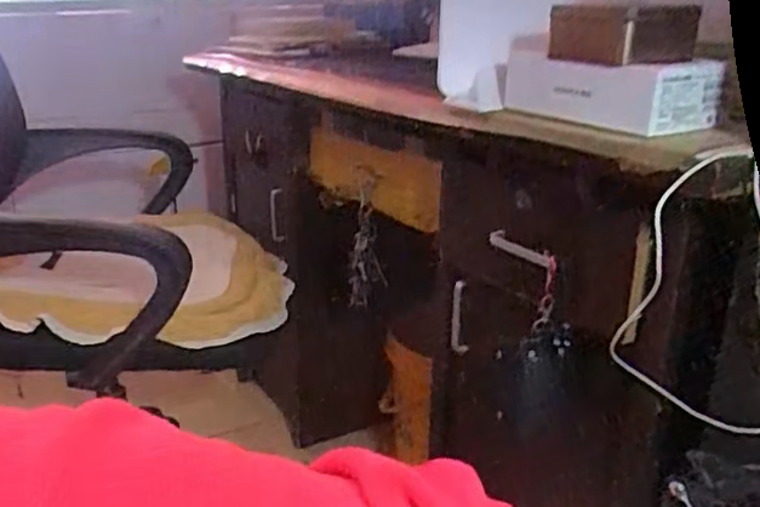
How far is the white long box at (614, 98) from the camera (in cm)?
66.1
